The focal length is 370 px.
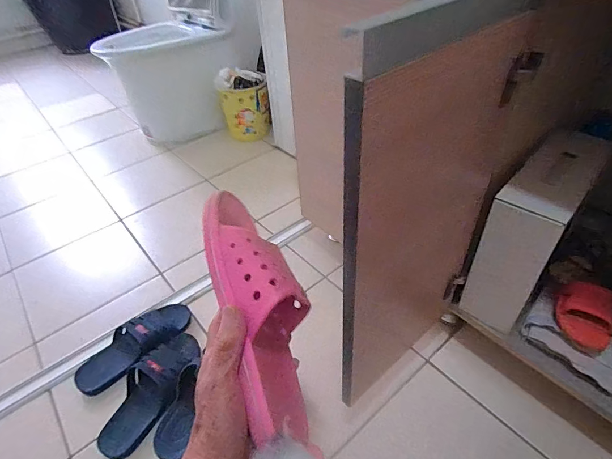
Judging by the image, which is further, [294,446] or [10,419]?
[10,419]

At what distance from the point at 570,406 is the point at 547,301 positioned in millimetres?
209

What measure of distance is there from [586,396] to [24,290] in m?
1.434

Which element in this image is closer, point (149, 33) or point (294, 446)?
point (294, 446)

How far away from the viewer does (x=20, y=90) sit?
80.04 inches

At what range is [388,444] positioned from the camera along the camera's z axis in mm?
709

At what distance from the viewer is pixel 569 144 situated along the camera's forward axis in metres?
0.648

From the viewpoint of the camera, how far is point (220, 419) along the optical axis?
0.285 m

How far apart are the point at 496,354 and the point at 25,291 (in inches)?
51.75

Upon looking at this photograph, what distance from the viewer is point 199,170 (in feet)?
5.333

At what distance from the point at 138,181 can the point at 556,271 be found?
160.9 cm

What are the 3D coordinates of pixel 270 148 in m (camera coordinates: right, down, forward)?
(-0.160, -0.362, 1.667)

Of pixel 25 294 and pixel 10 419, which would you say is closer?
pixel 10 419

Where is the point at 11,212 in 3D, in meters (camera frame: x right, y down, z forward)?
(-1.086, -0.062, 1.382)

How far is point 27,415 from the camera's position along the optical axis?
0.789 m

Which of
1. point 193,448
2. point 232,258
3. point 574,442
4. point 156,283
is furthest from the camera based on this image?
point 156,283

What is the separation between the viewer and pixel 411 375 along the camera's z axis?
2.625ft

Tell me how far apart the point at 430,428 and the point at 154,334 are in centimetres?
63.0

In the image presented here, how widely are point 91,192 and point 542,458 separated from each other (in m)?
1.737

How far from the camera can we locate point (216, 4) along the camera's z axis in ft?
4.708

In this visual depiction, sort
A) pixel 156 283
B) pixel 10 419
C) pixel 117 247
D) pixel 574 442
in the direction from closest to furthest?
pixel 574 442 → pixel 10 419 → pixel 156 283 → pixel 117 247

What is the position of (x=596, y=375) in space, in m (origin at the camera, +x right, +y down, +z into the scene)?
(0.488, 0.246, 0.629)

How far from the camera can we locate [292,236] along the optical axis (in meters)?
1.135
